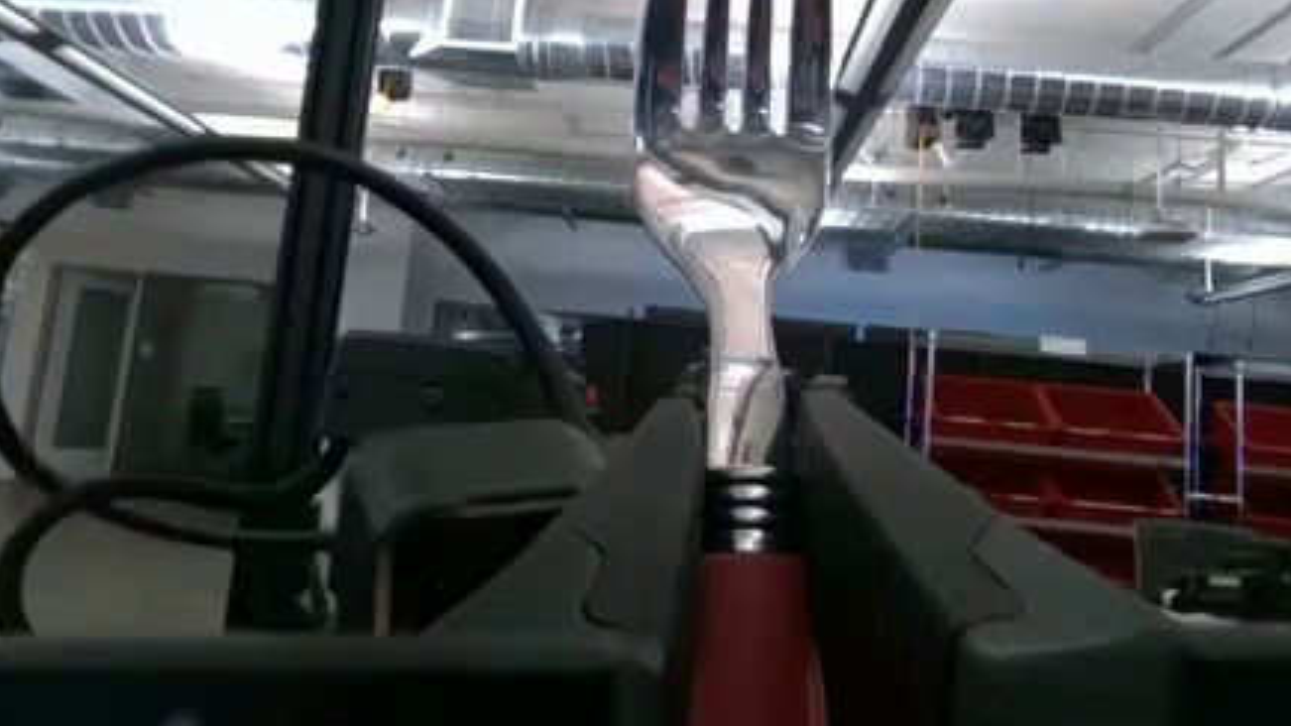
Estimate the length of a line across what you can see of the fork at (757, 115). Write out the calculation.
Actual size ≈ 2.5 cm
Edges: (638, 113), (829, 117)
Size in the image = √((829 − 638)² + (117 − 113)²) = 191 px
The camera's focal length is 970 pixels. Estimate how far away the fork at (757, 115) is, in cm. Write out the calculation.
Depth = focal length × actual size / size in the image = 970 × 2.5 / 191 = 12.7 cm
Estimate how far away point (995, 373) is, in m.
3.871
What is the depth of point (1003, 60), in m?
3.772
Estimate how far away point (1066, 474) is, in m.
3.675
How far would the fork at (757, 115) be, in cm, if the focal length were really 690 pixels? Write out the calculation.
Depth = focal length × actual size / size in the image = 690 × 2.5 / 191 = 9.0 cm
